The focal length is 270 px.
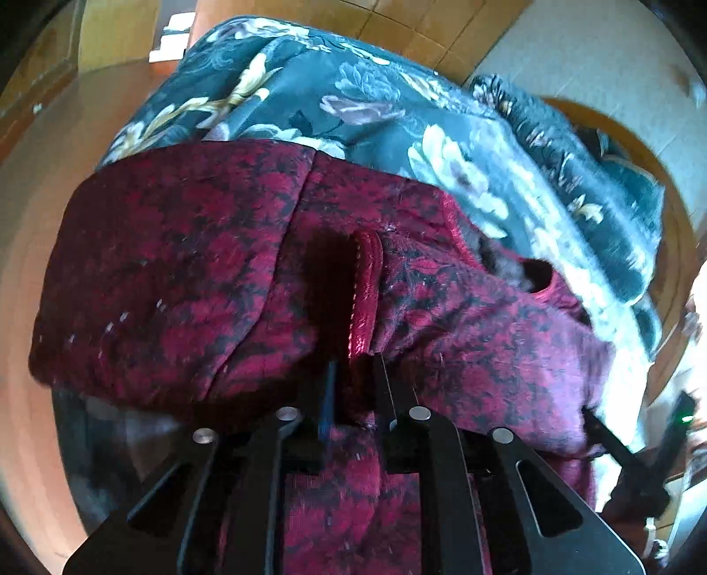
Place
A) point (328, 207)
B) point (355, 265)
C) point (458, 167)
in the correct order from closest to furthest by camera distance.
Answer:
point (355, 265)
point (328, 207)
point (458, 167)

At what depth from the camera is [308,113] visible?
226 millimetres

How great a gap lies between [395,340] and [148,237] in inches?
4.87

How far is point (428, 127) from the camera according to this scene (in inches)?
11.79

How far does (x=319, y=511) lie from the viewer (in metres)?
0.075

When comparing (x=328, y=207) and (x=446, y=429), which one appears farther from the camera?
(x=328, y=207)

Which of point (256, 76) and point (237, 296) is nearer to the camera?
point (237, 296)

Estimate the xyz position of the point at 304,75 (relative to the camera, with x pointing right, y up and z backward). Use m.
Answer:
(-0.060, 0.269, -0.249)

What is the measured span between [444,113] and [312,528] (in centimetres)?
52.0

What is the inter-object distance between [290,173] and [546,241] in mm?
435

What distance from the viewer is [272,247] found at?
0.119 meters

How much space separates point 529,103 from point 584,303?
1220 mm

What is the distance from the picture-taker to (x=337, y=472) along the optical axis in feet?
0.284

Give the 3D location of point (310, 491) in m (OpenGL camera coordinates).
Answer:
(-0.015, -0.070, -0.079)

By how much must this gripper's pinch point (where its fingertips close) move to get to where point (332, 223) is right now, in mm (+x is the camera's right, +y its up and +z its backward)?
(-11, 73, -12)

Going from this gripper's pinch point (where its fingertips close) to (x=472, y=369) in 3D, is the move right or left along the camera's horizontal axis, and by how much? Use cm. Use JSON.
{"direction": "right", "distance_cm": 6.0}

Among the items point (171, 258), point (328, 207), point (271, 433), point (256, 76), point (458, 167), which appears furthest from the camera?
point (458, 167)

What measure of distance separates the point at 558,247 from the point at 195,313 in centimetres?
55.4

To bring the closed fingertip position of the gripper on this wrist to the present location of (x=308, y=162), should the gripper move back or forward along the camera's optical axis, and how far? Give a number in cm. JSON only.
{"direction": "forward", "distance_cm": 2.4}

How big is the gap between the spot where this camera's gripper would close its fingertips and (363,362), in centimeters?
2.2

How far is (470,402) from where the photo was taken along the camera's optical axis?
11.7cm

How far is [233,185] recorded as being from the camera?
0.123 metres

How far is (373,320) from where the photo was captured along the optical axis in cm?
11.5

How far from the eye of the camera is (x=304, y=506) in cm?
7.4

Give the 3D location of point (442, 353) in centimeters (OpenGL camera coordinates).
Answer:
(4.2, -2.8, -12.3)

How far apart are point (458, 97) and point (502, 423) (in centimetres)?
93.6

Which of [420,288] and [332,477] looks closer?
[332,477]
